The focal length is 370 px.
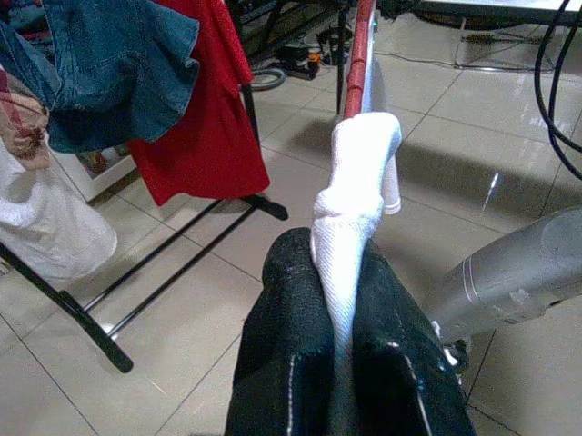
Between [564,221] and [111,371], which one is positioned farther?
[111,371]

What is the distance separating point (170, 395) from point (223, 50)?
846mm

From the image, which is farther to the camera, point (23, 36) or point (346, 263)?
point (23, 36)

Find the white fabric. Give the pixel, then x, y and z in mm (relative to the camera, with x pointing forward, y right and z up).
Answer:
(350,210), at (71, 11, 2)

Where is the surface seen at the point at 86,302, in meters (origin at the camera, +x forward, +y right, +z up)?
(1.115, -0.620, -0.251)

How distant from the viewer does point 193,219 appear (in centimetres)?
128.8

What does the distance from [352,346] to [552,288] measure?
0.40 meters

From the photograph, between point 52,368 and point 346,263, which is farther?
point 52,368

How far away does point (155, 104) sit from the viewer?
0.86 metres

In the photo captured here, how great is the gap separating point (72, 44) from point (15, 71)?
0.14m

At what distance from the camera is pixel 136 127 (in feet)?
2.98

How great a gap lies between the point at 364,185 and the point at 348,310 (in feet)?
0.08

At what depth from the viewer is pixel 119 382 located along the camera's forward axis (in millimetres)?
931

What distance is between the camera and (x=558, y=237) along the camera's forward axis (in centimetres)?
36.2

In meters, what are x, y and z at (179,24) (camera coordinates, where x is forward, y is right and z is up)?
(0.747, -0.228, 0.396)

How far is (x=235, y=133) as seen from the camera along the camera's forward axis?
3.453ft

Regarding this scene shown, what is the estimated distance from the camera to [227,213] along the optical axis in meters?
1.30

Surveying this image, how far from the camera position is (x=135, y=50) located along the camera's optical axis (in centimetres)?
77.1
